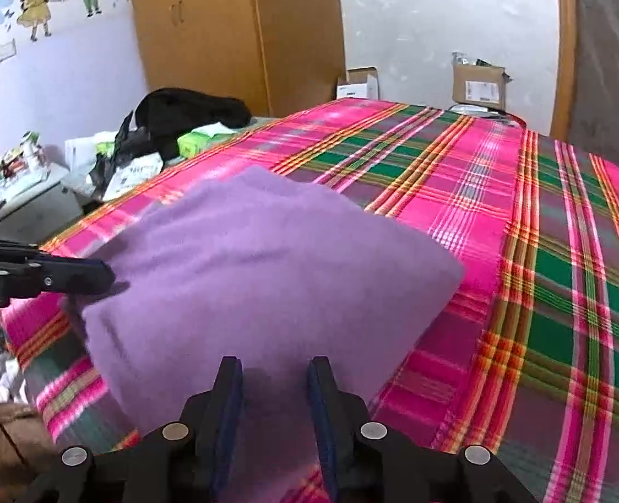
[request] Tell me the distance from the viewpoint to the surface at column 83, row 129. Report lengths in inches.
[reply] 50.9 in
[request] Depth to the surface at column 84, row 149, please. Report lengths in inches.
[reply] 43.6 in
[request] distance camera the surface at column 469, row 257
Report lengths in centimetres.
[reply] 24.6 cm
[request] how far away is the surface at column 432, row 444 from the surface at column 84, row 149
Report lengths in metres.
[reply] 1.459 m
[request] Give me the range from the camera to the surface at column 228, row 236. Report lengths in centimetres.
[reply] 20.6 cm
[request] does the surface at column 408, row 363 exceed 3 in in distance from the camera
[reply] Yes
